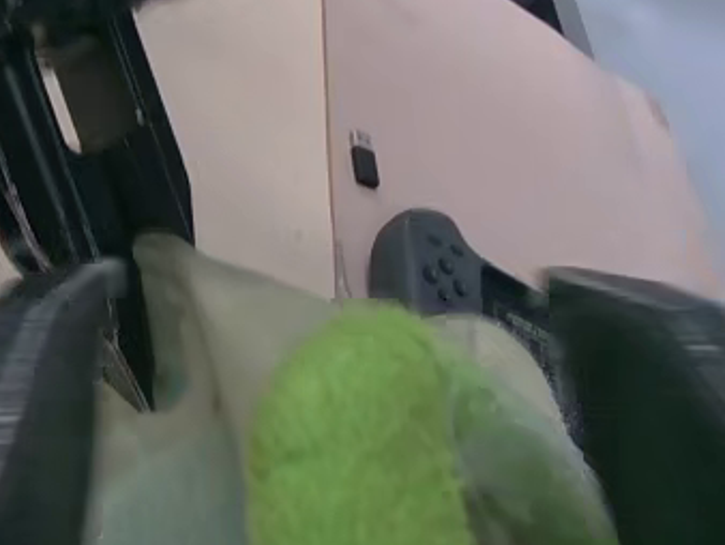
[request] Where along the depth axis is the point at (354, 207), counting from the camera?
[reply] Approximately 46.3 cm
[request] In this image, which is closer: the point at (307, 1) or the point at (681, 357)?
[reply] The point at (681, 357)
[request] Quick check: how far is the green plush keychain at pixel (382, 496) from the point at (681, 357)?
[reply] Approximately 3.1 cm
[request] Measure the straight-line distance from the point at (22, 307) to the point at (307, 1).
[reply] Approximately 48.3 cm
